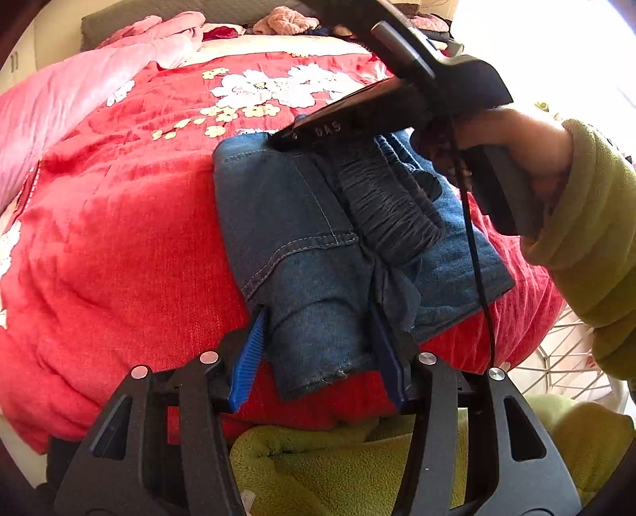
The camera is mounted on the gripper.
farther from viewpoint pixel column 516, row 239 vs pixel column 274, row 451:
pixel column 516, row 239
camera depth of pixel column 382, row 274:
119 millimetres
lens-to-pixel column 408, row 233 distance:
122 millimetres
